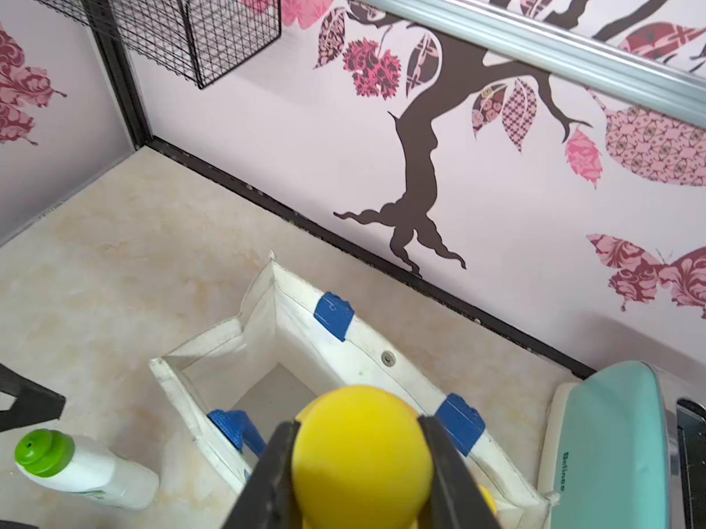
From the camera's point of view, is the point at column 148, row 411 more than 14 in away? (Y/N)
Y.
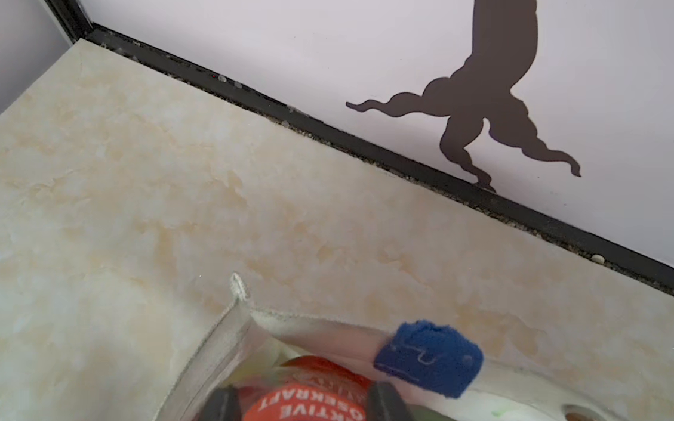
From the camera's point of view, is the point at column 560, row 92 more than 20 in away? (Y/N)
N.
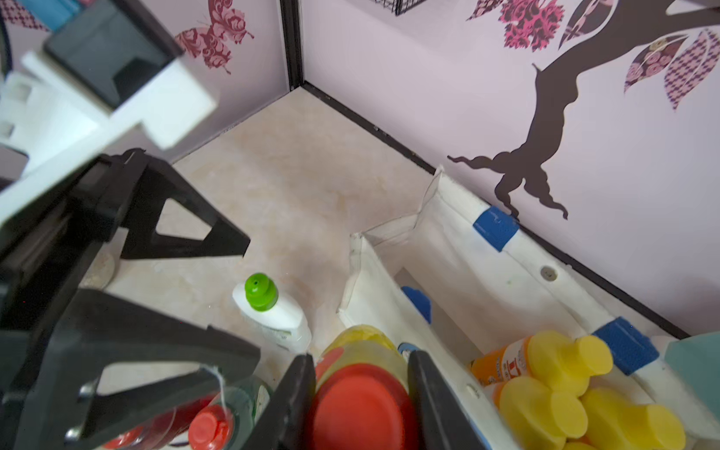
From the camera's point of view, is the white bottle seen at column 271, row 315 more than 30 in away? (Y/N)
N.
